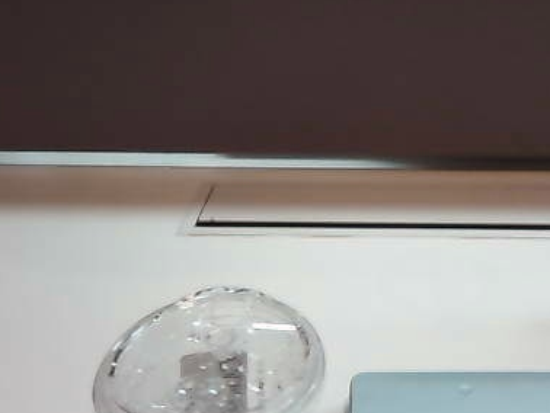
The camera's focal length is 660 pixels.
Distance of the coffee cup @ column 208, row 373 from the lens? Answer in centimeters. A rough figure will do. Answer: 28 centimeters
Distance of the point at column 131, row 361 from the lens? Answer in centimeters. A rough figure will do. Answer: 28 centimeters
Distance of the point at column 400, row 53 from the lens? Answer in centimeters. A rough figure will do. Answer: 67 centimeters
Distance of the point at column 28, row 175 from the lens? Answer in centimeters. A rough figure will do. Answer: 77 centimeters
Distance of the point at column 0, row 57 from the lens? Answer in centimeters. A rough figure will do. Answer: 73 centimeters
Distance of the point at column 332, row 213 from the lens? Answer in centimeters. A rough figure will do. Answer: 65 centimeters
